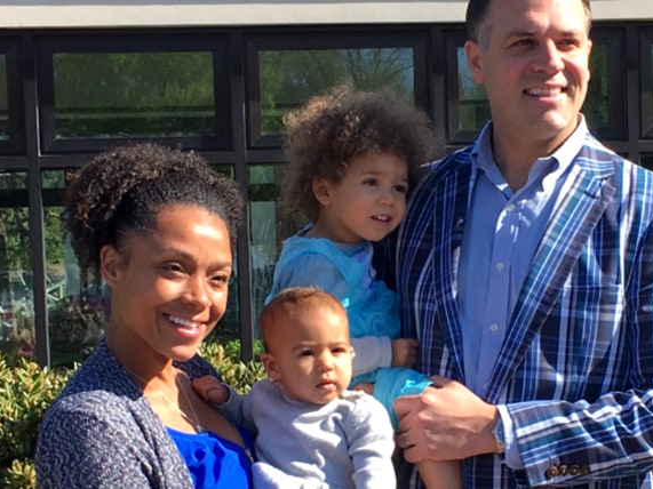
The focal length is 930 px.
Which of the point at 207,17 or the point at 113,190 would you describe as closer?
the point at 113,190

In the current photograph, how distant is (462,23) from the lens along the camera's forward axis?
20.5 ft

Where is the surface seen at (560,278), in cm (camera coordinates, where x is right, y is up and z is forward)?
(56, -8, 224)

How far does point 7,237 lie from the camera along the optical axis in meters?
6.39

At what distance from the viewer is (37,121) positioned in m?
6.15

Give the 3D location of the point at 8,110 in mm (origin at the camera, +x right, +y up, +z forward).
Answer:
(-2095, 886, 6193)

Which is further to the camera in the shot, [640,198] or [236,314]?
[236,314]

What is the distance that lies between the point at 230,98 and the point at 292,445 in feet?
13.9

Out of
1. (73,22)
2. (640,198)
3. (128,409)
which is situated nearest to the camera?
(128,409)

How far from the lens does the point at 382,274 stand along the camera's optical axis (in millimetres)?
2787

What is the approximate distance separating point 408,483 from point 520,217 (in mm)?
759

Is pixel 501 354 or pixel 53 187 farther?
pixel 53 187

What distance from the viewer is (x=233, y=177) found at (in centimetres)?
625

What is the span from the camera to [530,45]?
2371 mm

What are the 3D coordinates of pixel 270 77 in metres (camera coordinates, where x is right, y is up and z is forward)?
(-0.38, 1.13, 6.32)

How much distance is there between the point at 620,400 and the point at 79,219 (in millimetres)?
1288

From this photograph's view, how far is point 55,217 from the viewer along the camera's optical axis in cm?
629

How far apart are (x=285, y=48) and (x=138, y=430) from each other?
4.73 meters

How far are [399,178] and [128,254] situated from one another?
1021mm

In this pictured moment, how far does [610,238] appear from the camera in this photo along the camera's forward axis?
7.37ft

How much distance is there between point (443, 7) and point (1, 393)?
143 inches

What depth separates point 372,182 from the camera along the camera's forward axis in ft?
9.12

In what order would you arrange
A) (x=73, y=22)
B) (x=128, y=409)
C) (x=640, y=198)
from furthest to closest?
1. (x=73, y=22)
2. (x=640, y=198)
3. (x=128, y=409)
